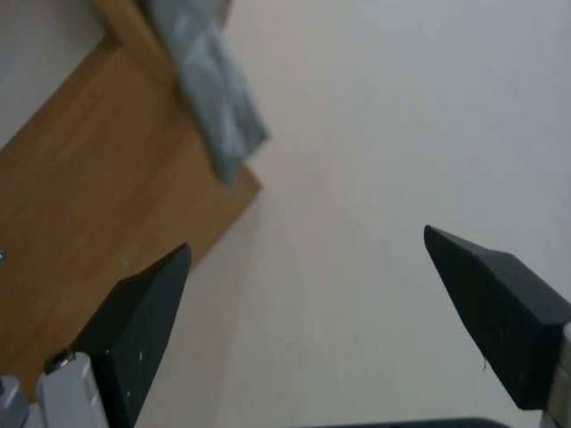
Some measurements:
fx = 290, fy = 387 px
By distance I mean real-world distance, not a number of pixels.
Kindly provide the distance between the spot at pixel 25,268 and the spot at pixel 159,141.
About 5.0 inches.
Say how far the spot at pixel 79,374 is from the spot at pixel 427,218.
About 17.5 inches.
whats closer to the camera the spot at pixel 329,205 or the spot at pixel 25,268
The spot at pixel 25,268.
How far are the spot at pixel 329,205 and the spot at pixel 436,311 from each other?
About 7.6 inches.
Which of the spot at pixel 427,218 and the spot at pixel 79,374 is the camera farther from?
The spot at pixel 427,218.
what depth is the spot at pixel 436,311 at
About 16.2 inches.
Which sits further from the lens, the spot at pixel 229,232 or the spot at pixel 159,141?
The spot at pixel 229,232.
